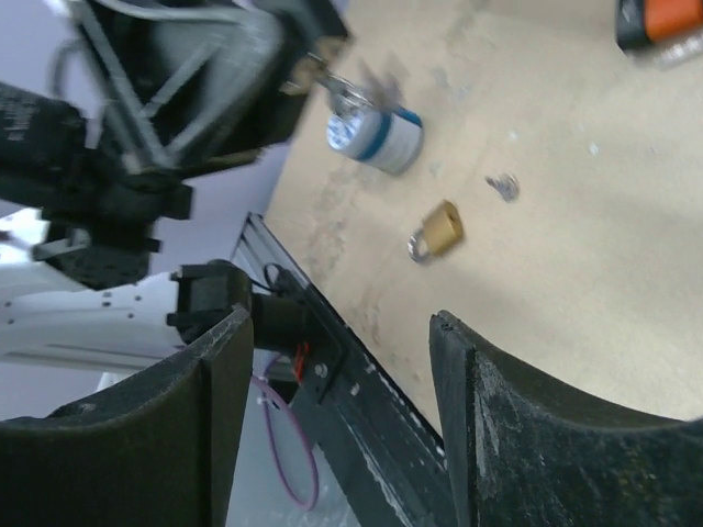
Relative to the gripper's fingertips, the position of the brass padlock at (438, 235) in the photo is higher.
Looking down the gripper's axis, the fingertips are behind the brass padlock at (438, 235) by 0.187 m.
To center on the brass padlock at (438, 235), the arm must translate right.
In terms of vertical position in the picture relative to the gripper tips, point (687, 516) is further down.
